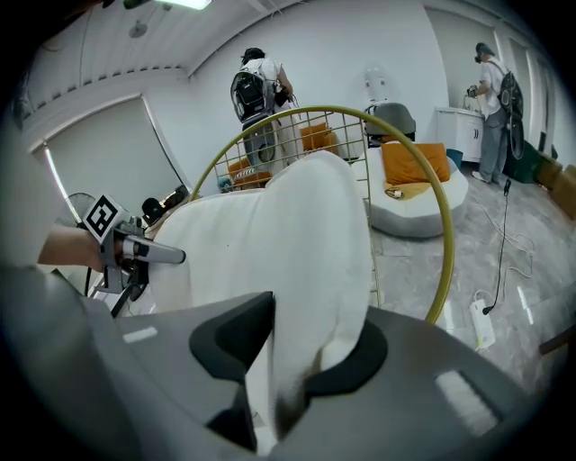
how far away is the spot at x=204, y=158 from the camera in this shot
89.9 in
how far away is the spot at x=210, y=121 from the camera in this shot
83.3 in
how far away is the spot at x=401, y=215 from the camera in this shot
26.1 in
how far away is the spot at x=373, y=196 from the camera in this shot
31.9 in
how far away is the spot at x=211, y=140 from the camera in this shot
90.1 in
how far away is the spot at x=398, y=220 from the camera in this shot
26.8 in
